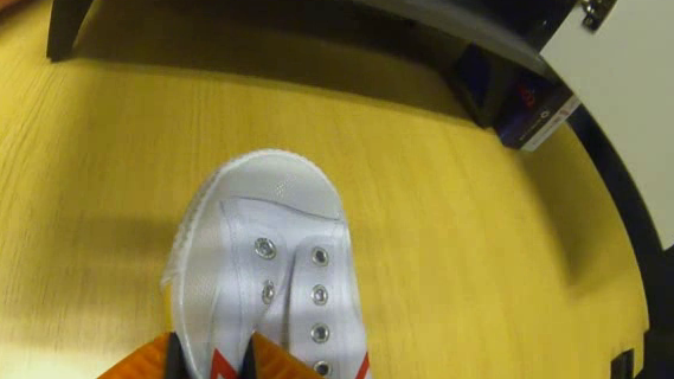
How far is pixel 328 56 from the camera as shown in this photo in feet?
1.32

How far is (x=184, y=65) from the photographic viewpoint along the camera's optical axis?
0.30 meters

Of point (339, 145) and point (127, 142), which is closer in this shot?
point (127, 142)

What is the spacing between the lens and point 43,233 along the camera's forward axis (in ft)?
0.54

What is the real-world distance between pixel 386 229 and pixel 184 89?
7.93 inches

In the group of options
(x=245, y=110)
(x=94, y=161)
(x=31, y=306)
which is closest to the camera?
(x=31, y=306)

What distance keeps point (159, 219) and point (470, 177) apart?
298 mm

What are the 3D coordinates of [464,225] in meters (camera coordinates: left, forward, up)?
(-0.115, 0.321, -0.035)

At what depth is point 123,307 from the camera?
167 millimetres

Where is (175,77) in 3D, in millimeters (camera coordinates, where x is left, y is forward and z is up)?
(130, 284, 109)

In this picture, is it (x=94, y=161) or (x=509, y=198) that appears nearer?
(x=94, y=161)

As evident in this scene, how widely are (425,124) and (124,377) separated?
0.37 meters

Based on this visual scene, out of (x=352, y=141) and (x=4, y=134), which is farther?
(x=352, y=141)

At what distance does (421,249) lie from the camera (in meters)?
0.28

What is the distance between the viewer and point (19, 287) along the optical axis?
142mm

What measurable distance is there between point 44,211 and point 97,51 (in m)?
0.19

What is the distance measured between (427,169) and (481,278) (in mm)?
119

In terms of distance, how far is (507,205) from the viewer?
0.38 m

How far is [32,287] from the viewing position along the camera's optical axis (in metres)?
0.15

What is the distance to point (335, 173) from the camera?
0.946 ft

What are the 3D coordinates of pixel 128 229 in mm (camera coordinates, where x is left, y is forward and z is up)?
(118, 192, -27)

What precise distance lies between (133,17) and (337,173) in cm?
28.2

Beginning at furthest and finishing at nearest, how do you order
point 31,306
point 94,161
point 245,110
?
1. point 245,110
2. point 94,161
3. point 31,306
